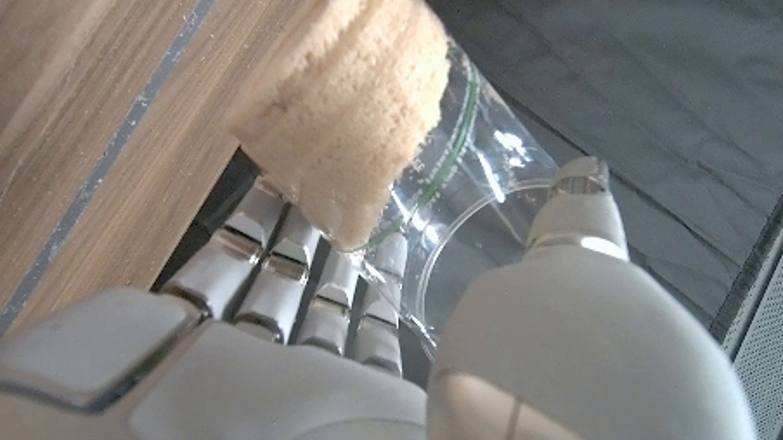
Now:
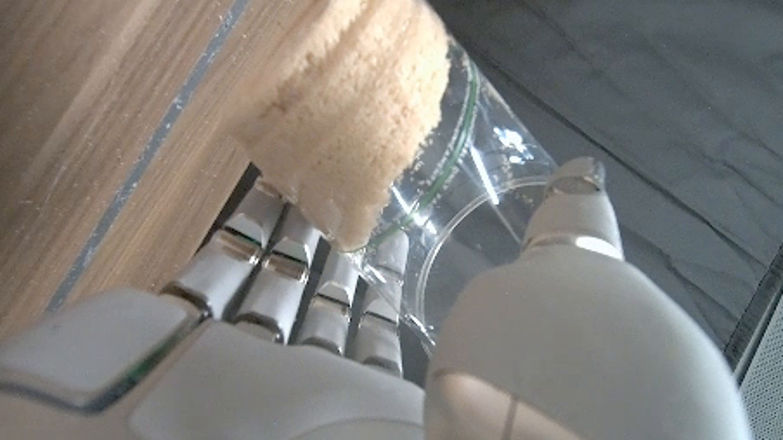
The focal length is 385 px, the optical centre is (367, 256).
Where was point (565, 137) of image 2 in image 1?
[543, 138]
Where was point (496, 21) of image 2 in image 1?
[474, 24]
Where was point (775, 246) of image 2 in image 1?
[748, 246]
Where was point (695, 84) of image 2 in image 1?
[670, 86]
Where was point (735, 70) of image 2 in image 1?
[708, 73]
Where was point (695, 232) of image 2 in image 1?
[670, 232]
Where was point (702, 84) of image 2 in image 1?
[676, 86]
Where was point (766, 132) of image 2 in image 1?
[739, 134]
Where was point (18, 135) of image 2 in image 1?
out of view
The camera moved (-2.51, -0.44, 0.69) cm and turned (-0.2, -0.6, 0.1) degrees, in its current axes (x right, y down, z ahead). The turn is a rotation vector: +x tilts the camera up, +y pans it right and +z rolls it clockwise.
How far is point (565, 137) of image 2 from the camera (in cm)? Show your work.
In image 1: (543, 138)
Lens distortion: small, but non-square pixels can throw off triangulation
Depth by eye ≈ 61.8 cm
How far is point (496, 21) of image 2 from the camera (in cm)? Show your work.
In image 1: (474, 24)
Lens distortion: small, but non-square pixels can throw off triangulation
Depth by eye ≈ 59.6 cm
